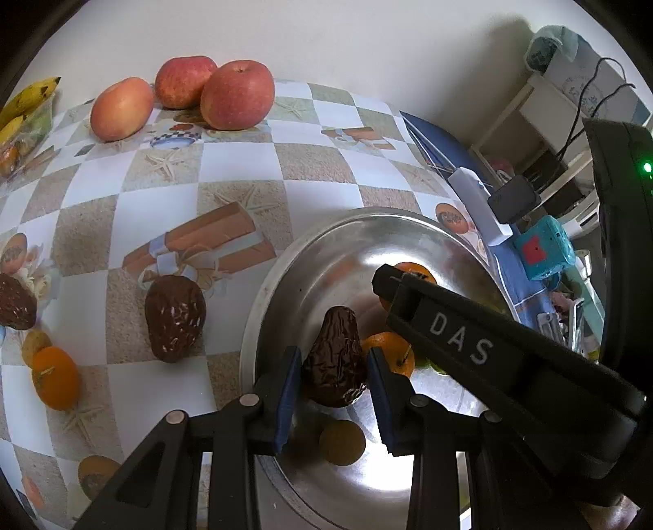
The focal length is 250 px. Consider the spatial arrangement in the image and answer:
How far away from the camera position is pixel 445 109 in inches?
15.08

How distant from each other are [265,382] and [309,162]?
0.616ft

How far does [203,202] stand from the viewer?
153mm

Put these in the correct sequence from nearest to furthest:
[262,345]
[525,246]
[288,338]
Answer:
[262,345] → [288,338] → [525,246]

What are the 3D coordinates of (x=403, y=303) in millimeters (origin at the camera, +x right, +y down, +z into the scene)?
(22, 5, 72)

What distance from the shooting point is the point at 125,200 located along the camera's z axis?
13.2 centimetres

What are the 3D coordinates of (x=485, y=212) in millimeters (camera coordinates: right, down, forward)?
(201, -97, 272)

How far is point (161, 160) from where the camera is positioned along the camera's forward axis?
155 mm

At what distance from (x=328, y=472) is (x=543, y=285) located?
1.407 ft

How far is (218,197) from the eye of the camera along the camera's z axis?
0.158 metres

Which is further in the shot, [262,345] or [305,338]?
[305,338]

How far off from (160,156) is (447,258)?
26.7 cm

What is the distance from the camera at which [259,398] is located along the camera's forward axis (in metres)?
0.077

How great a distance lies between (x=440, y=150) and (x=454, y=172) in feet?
0.306

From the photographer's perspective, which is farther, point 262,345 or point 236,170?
point 236,170

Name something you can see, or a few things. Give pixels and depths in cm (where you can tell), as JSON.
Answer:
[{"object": "steel bowl", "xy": [282, 277], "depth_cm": 12.5}, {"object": "orange", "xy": [55, 377]}, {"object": "dark wrinkled avocado", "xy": [336, 364], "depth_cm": 11.1}]

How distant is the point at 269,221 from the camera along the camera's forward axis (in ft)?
0.548

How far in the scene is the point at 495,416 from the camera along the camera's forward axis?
6.1 cm
